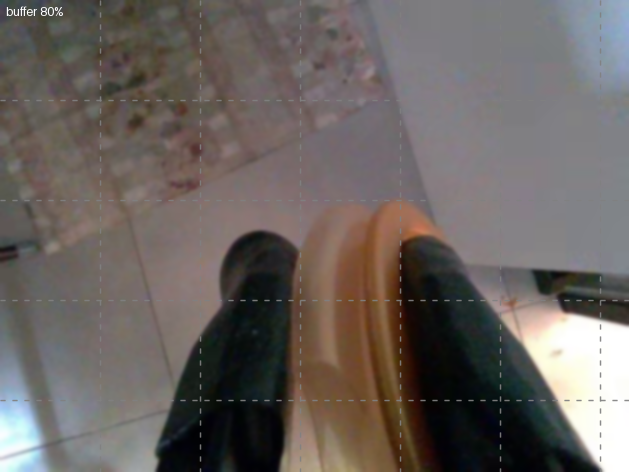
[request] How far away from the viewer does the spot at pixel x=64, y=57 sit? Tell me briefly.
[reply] Close to 25.3 in.
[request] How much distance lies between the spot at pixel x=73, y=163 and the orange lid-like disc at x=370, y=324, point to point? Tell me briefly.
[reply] The distance is about 28.1 in.
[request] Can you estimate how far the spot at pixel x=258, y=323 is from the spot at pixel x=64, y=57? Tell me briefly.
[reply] That's roughly 30.5 in.
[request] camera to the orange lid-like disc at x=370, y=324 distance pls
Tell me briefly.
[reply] Looks like 2.7 in.
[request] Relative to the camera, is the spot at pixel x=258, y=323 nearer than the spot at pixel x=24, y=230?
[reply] yep
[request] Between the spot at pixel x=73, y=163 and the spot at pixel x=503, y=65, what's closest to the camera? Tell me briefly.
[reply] The spot at pixel x=503, y=65 is the nearer one.
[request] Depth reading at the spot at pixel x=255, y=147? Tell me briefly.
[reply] 25.4 in, roughly.
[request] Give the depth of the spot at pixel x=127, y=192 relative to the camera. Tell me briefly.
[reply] I'd estimate 25.2 in.
